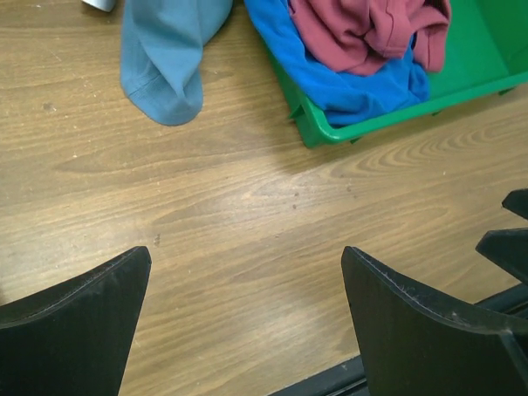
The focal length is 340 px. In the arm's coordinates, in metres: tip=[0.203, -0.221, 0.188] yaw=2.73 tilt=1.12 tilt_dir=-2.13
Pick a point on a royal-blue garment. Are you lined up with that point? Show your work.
Royal-blue garment: pixel (351, 99)
Spot straight below the gripper: (197, 274)
Gap right in the picture ≈ 0.124 m
Gap up in the picture ≈ 0.155 m
Picture right, in the arm's axes = (cos(yaw), sin(yaw)) = (cos(2.73), sin(2.73)) = (-0.916, 0.400)
Picture up, in the arm's axes = (-sin(yaw), cos(yaw)) = (-0.400, -0.916)
Move = gap right * picture right + gap up * picture up = 0.124 * (-0.916, 0.400) + 0.155 * (-0.400, -0.916) = (-0.176, -0.092) m
Goal = tip + move = (0.203, -0.221) + (-0.176, -0.092) = (0.027, -0.313) m
Length of the move = sqrt((-0.176)^2 + (-0.092)^2) = 0.199 m
Lined up (within 0.02 m)? 0.199 >= 0.02, so no
